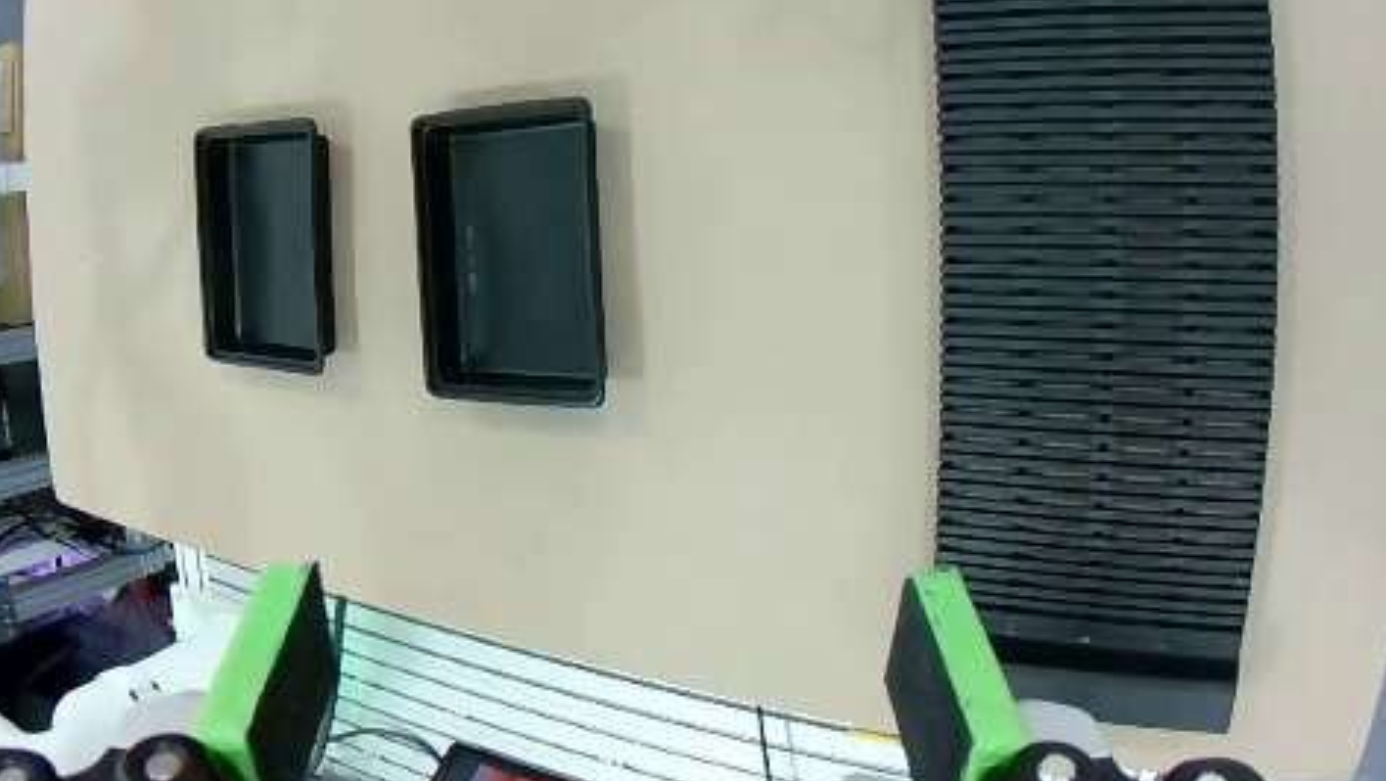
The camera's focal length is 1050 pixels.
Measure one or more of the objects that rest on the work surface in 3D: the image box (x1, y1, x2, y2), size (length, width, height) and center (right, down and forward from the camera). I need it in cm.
black plastic tray: [411, 100, 608, 405], [19.1, 12.6, 2.1], [-12.1, -8.8, 67.1] cm

